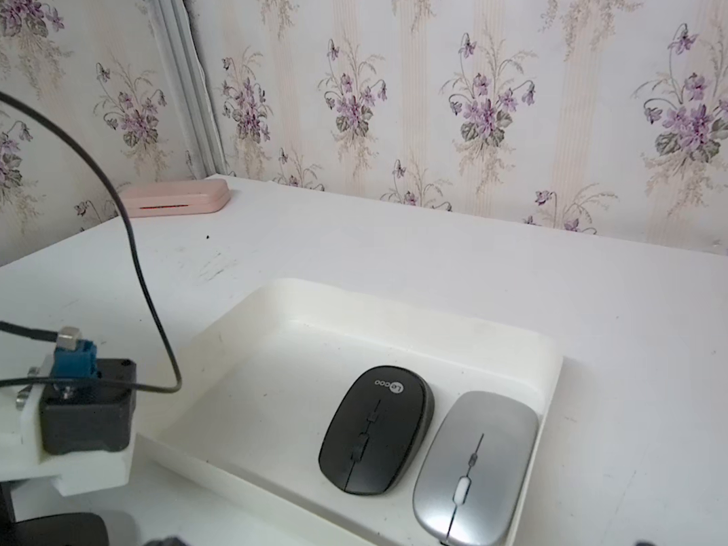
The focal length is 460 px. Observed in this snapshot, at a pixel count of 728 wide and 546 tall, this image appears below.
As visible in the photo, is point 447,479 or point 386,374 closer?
point 447,479

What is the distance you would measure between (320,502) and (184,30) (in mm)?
769

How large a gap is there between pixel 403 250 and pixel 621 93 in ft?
0.94

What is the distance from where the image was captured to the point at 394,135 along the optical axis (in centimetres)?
67.1

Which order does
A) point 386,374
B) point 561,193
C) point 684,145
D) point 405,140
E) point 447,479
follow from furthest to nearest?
point 405,140, point 561,193, point 684,145, point 386,374, point 447,479

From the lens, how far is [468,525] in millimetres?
235

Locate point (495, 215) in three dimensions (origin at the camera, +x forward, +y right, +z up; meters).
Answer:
(0.626, 0.183, 0.072)

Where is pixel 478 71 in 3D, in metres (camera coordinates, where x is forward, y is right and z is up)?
(0.572, 0.143, 0.229)

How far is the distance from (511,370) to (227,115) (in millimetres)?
695

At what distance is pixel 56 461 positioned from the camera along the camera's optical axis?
0.19 metres

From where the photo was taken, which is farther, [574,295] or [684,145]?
[684,145]

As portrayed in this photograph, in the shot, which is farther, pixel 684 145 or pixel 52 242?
pixel 52 242

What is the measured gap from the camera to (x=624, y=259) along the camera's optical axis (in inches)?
18.74

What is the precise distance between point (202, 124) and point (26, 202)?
0.973 feet

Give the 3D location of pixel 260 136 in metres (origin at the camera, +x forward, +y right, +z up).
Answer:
(0.823, -0.176, 0.218)

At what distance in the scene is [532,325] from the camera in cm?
40.0

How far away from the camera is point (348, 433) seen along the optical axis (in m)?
0.29

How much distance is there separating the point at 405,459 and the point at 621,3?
1.549ft

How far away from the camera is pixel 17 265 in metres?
0.63

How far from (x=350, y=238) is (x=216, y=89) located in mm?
424

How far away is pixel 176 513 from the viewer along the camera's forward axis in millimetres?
281

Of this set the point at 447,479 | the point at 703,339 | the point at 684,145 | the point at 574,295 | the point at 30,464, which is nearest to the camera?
the point at 30,464

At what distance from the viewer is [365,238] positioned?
58.9 centimetres
